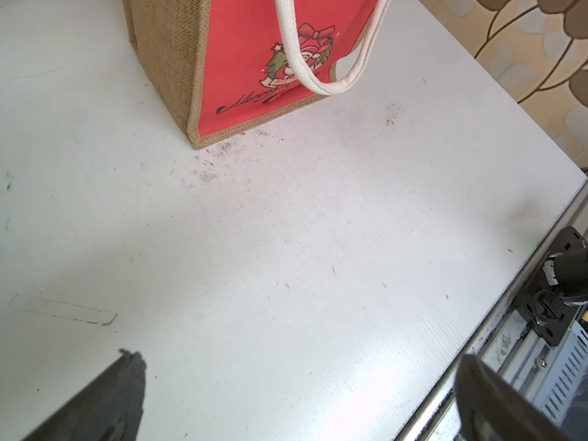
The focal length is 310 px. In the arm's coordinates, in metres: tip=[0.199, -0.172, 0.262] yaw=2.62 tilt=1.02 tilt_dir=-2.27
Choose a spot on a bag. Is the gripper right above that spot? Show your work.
Bag: pixel (241, 27)
Spot straight below the gripper: (231, 381)
Offset right in the picture ~ -0.033 m, after correcting for the viewing angle (in raw pixels, the point is right of the landing spot)
Offset up in the picture ~ 0.262 m
Picture right, in the arm's axes = (cos(yaw), sin(yaw)) = (cos(2.62), sin(2.62)) = (-0.867, 0.498)
Picture up, in the arm's axes = (-sin(yaw), cos(yaw)) = (-0.498, -0.867)
Move = offset right * picture right + offset up * picture up = -0.033 * (-0.867, 0.498) + 0.262 * (-0.498, -0.867) = (-0.102, -0.244) m
Target = tip + move = (0.199, -0.172) + (-0.102, -0.244) = (0.097, -0.416) m
Length of the move = sqrt((-0.102)**2 + (-0.244)**2) = 0.264 m
Lined up (within 0.02 m)? 0.264 >= 0.02, so no
